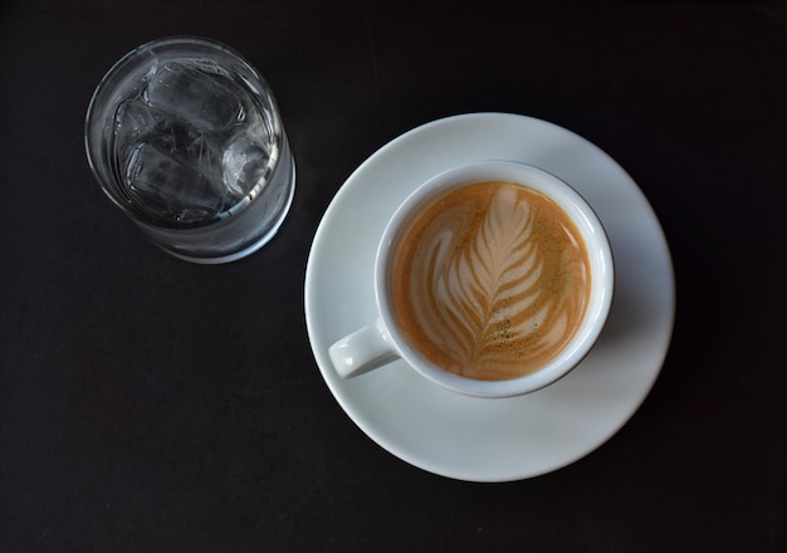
How wide is the glass rim located at x=99, y=141, for grasping purposes?
(A) 7.6cm
(B) 14.2cm
-> A
Estimate the actual length of the ice cube located at x=174, y=187.
(A) 4.3cm
(B) 7.9cm
-> A
What's the minimum gripper opening that fits around the white ceramic cup located at x=397, y=347?
(A) 13.5cm
(B) 8.4cm
(C) 21.6cm
-> B
How broad is the clear glass tumbler?
(A) 1.7cm
(B) 7.7cm
(C) 0.8cm
(D) 3.6cm
-> B
Hey, how wide's the ice cube located at x=174, y=187?
(A) 5.3cm
(B) 2.5cm
-> B
Estimate the coffee cup located at x=485, y=282's real width, not how big it looks in the image.
(A) 8.9cm
(B) 15.5cm
-> A
